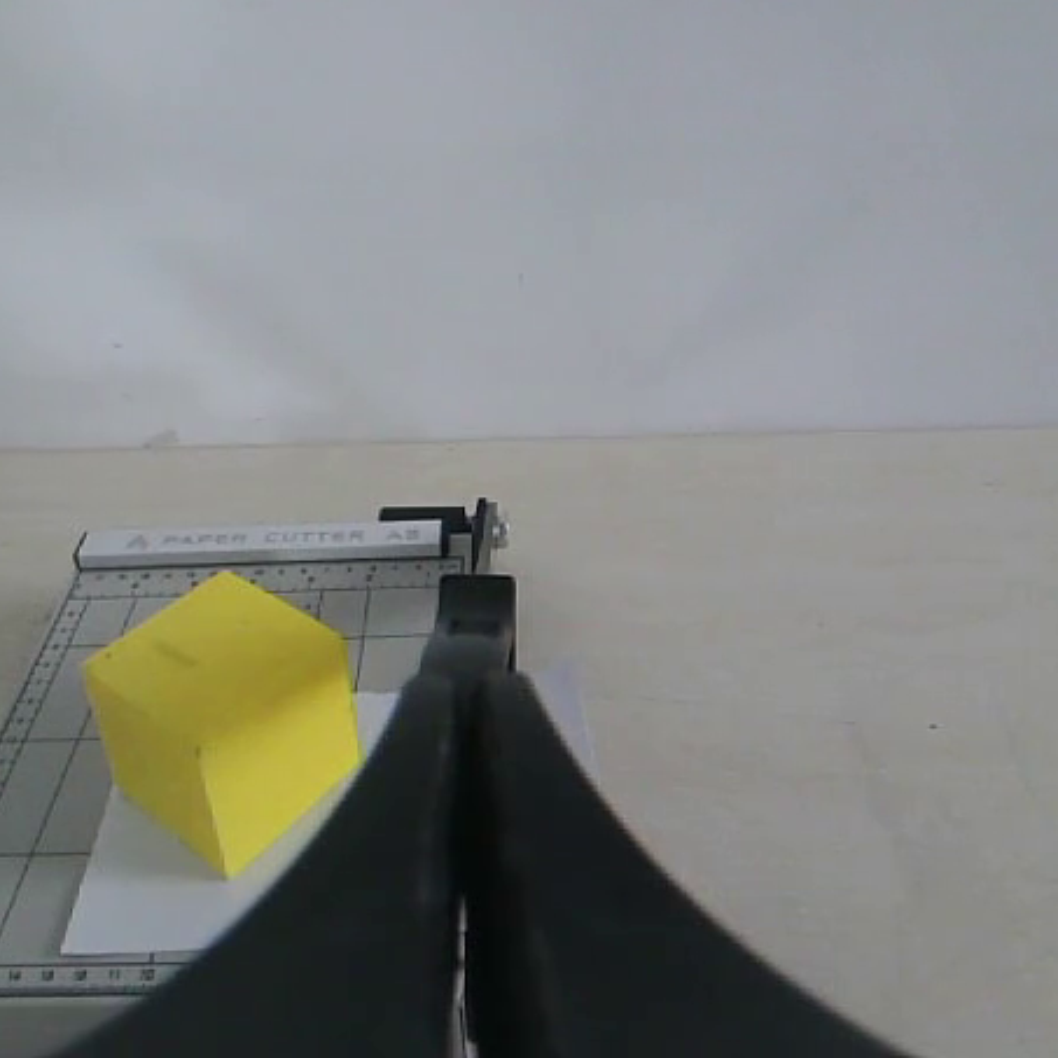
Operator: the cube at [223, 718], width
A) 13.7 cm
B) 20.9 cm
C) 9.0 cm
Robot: C) 9.0 cm
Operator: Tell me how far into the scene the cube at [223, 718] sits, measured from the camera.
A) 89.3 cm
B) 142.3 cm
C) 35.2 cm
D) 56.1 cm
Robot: C) 35.2 cm
